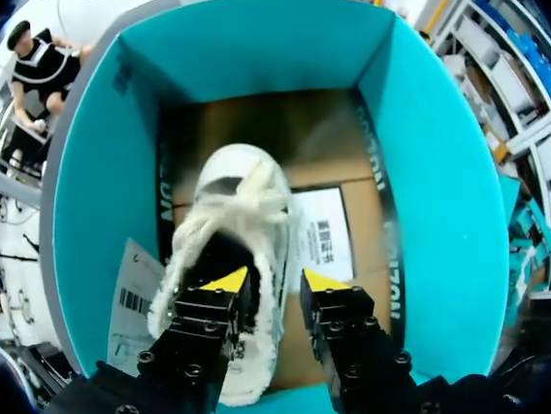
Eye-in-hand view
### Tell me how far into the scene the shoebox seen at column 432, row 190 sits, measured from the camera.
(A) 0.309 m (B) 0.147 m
(B) 0.147 m

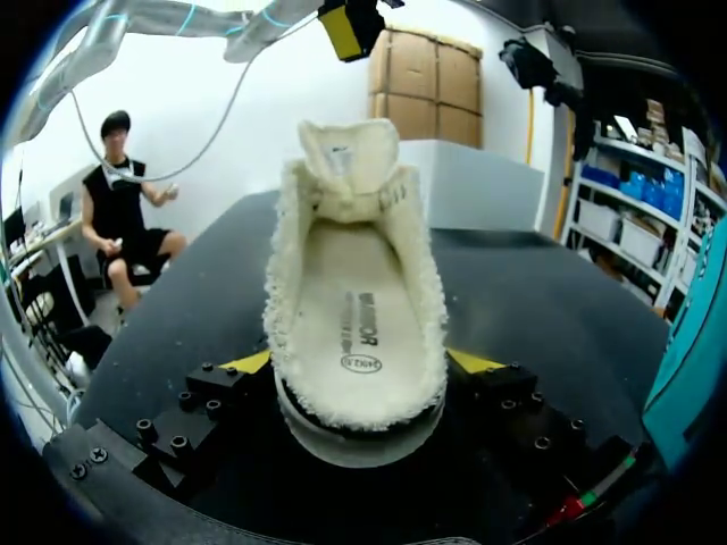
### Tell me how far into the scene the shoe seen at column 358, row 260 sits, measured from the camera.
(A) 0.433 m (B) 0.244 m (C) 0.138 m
(C) 0.138 m

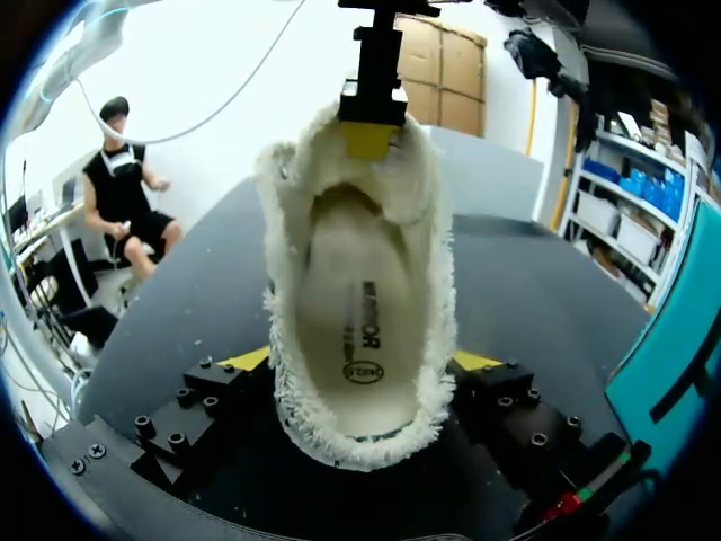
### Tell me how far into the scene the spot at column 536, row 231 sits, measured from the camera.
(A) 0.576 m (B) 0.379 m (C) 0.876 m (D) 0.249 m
(B) 0.379 m

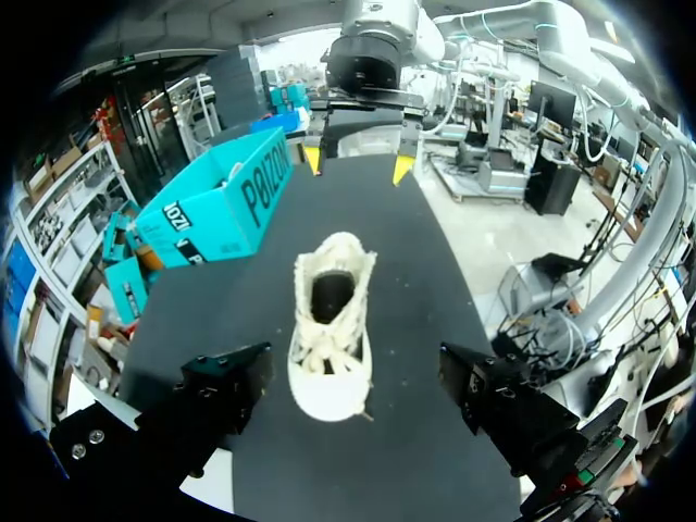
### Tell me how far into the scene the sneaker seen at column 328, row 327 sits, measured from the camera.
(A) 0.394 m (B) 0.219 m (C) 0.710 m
(B) 0.219 m

